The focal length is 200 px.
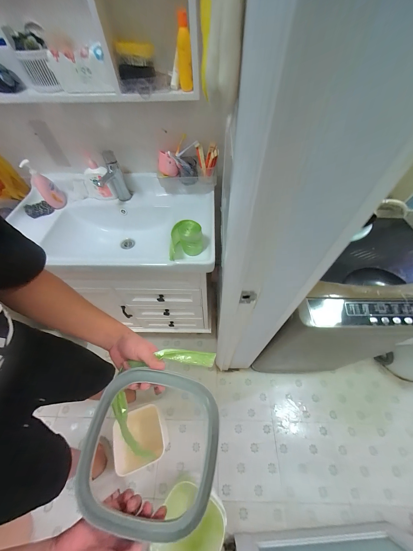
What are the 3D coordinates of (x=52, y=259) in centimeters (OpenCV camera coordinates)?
(-50.1, -5.3, 64.5)

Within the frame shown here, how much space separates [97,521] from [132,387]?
0.177m

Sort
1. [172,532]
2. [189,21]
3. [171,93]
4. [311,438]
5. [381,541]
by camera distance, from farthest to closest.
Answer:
[311,438] → [381,541] → [171,93] → [189,21] → [172,532]

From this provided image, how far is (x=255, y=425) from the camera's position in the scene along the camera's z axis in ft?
3.425

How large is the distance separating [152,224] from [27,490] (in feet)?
3.182

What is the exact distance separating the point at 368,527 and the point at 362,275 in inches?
41.58

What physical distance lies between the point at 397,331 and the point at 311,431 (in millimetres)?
813

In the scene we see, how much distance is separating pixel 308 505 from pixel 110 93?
5.660ft

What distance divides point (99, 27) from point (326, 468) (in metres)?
1.785

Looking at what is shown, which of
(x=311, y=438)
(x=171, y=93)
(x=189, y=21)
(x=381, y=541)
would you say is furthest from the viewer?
(x=311, y=438)

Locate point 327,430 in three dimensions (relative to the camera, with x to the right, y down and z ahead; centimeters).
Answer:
(62.8, 80.6, 103.2)

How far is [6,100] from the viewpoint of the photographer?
0.618m

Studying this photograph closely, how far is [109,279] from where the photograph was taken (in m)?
0.735

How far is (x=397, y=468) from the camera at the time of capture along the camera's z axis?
3.091ft

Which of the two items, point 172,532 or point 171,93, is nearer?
point 172,532

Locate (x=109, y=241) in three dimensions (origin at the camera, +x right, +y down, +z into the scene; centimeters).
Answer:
(-45.7, -16.2, 93.3)

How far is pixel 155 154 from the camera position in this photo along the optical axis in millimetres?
827

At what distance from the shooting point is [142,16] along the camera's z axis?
48.1 cm

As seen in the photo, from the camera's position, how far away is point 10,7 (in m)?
0.506

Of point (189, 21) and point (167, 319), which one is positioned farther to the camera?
point (167, 319)

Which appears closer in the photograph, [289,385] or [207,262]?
[207,262]

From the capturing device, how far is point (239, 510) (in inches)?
34.60

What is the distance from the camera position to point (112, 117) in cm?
72.2
